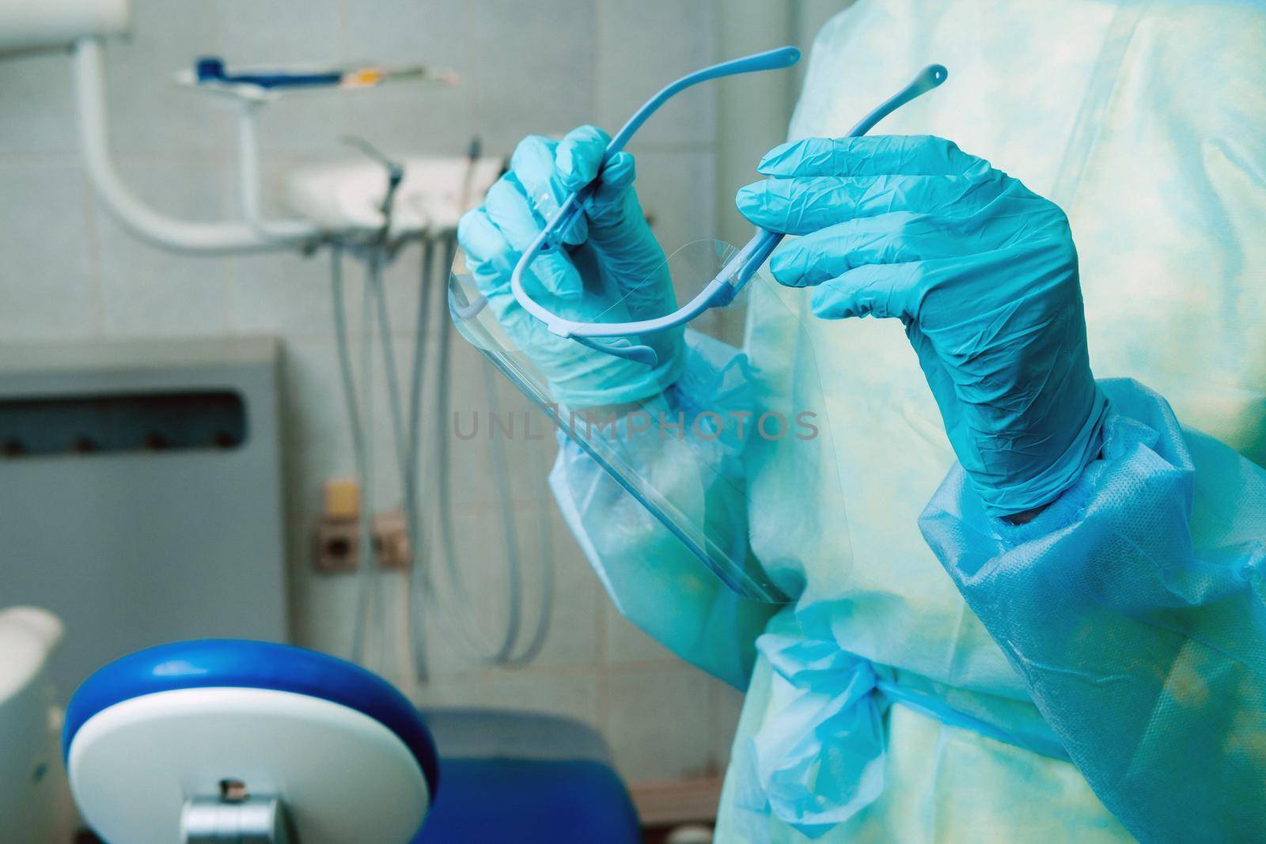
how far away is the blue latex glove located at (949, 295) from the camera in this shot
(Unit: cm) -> 69.1 cm.
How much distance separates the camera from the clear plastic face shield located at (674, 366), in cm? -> 80.4 cm.
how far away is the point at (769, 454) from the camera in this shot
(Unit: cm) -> 82.9 cm.
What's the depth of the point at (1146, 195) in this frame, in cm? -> 76.6 cm.
